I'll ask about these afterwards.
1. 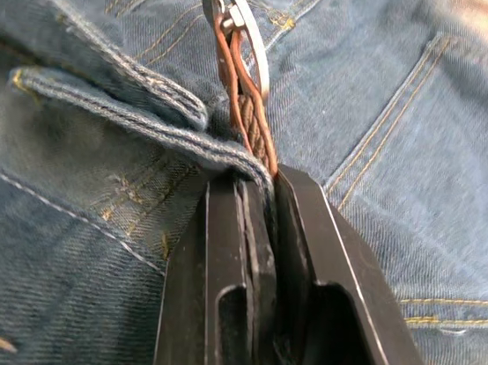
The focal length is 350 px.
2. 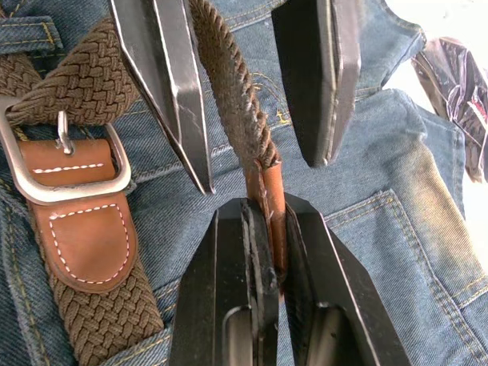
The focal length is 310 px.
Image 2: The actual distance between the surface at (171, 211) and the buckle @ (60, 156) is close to 0.054 m.
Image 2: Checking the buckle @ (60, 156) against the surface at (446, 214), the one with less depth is the buckle @ (60, 156).
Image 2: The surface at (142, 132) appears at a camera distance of 0.153 m.
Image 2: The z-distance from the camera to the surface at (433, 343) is 0.221 m.
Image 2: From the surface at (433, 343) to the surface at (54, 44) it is 0.293 m.
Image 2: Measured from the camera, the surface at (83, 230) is 0.115 m away.
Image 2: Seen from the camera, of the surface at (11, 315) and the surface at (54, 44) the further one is the surface at (54, 44).
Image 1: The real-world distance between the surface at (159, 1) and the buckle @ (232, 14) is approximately 0.089 m.
